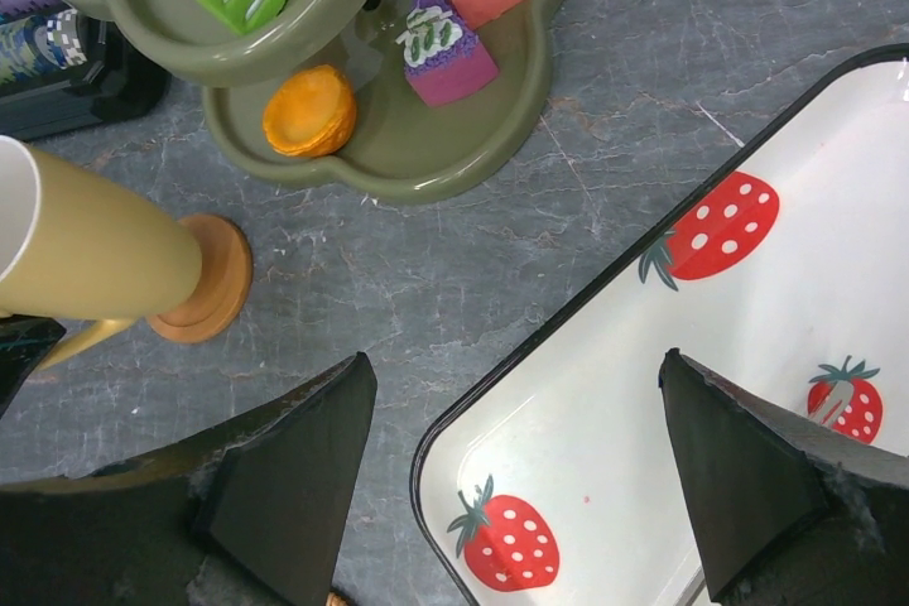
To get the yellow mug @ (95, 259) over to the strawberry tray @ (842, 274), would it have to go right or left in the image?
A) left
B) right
B
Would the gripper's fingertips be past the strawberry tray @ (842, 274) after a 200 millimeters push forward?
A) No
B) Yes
B
